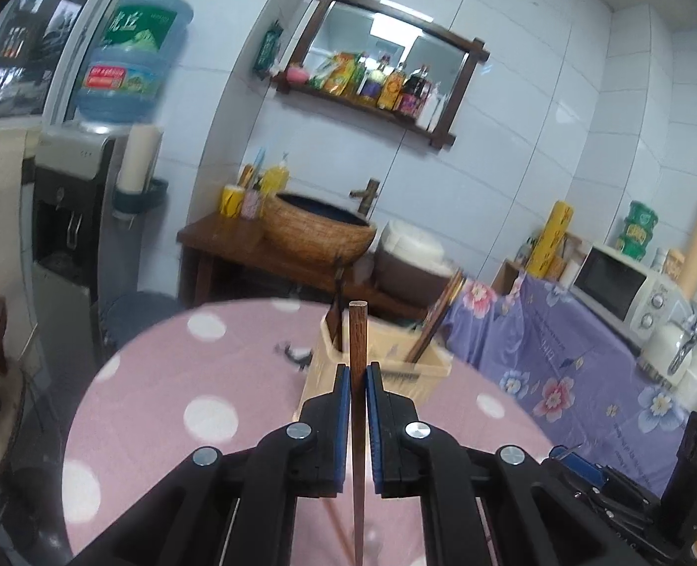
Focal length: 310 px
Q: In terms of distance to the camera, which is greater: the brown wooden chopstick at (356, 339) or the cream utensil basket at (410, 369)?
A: the cream utensil basket
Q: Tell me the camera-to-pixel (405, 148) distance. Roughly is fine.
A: 1.14 m
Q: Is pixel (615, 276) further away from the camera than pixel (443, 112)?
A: no
